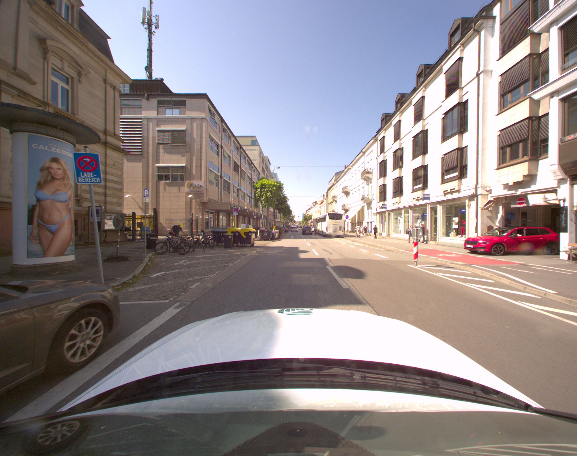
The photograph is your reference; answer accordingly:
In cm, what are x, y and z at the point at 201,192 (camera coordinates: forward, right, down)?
(2606, -1101, -407)

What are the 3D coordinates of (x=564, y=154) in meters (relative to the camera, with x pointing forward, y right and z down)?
(9.59, 12.08, -3.17)

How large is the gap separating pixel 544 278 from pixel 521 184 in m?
8.91

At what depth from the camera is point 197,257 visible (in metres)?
10.9

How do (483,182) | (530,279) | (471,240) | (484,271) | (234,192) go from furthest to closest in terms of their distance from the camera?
(234,192) → (483,182) → (471,240) → (484,271) → (530,279)

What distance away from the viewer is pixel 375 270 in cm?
723

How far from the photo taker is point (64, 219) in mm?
6413

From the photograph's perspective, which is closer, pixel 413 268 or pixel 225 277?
pixel 225 277

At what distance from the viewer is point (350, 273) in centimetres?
684

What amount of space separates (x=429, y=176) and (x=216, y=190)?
25389 millimetres

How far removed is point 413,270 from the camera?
739 cm

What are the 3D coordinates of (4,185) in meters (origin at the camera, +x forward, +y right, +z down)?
(8.39, -11.18, -1.58)

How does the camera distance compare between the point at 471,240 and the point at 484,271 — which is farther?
the point at 471,240

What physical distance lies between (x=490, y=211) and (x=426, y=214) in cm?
619

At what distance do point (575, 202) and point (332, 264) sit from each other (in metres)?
11.5

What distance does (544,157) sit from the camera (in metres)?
11.0

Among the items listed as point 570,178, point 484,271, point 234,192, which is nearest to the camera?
point 484,271

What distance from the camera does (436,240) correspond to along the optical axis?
19365mm

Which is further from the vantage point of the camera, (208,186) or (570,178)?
(208,186)

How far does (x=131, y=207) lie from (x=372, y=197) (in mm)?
33106

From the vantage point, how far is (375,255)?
37.1 ft

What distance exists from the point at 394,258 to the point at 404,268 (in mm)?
2835

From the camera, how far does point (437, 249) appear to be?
47.2 feet
